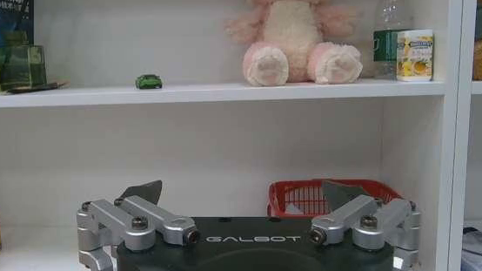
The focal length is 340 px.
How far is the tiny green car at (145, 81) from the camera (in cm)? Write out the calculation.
Physical span ≈ 4.3 cm
Opposite edges: (136, 81), (161, 81)
Span in pixels = 161 - 136 = 25 px
Depth = focal length * physical span / span in pixels = 340 * 4.3 / 25 = 58.5 cm
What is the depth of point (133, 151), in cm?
79.0
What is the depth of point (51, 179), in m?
0.815
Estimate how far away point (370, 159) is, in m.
0.758
